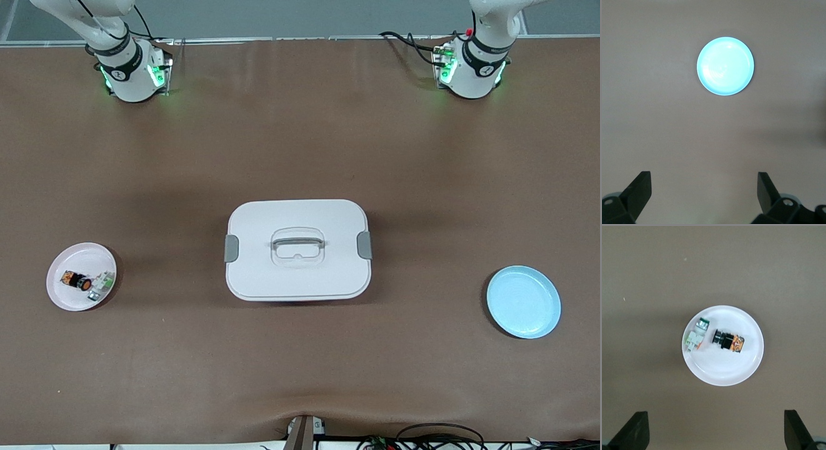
Depth estimate for the push button switch at x=695, y=336, please. I need it in centimeters.
=> The range from the camera to the push button switch at x=695, y=336 is 49.7 cm.
I'm aiming for the push button switch at x=695, y=336: left or right from here?
=> From the hand's current position, the push button switch at x=695, y=336 is to the left.
